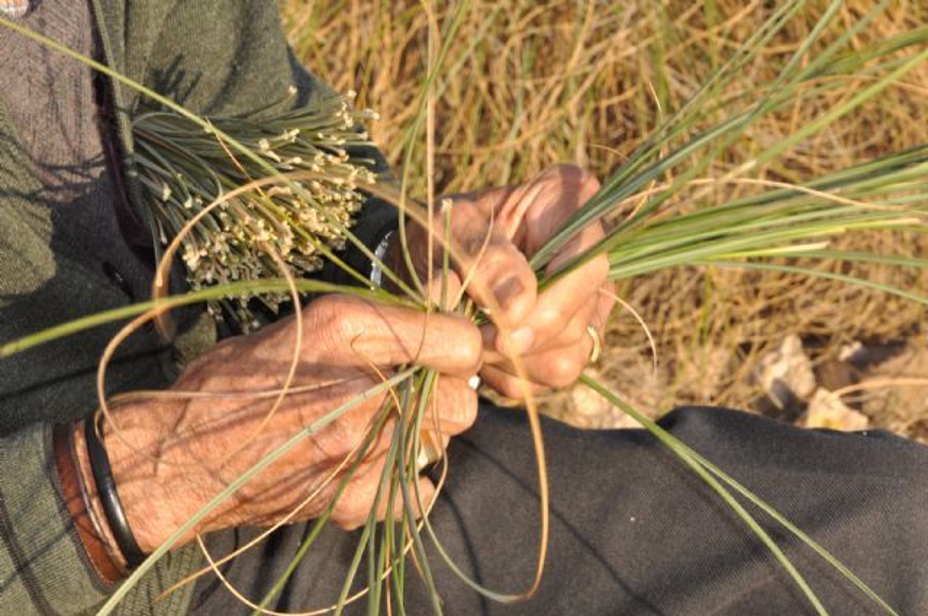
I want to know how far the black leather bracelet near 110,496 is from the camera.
62.9 cm.
